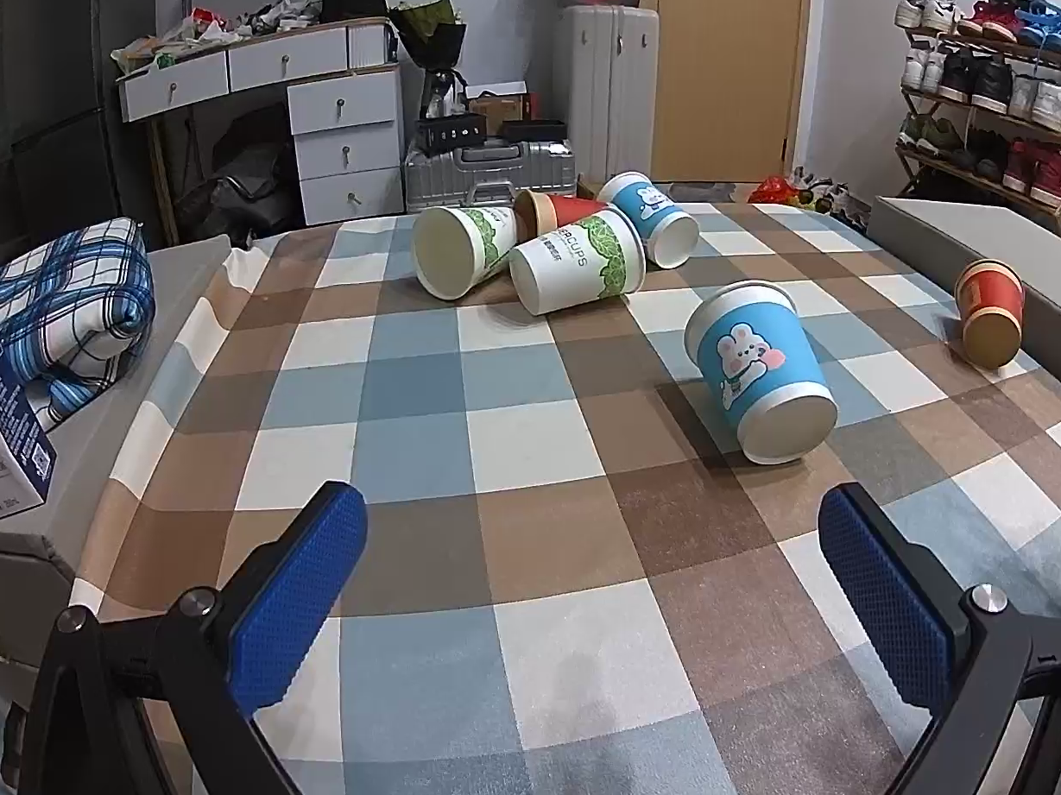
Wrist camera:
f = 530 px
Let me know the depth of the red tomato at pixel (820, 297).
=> no red tomato visible
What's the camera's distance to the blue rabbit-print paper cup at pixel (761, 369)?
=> 24.8 centimetres
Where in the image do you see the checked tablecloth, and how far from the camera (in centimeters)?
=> (507, 438), 27.4 centimetres
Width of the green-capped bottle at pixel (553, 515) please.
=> no green-capped bottle in this image
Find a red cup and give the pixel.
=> (990, 313)
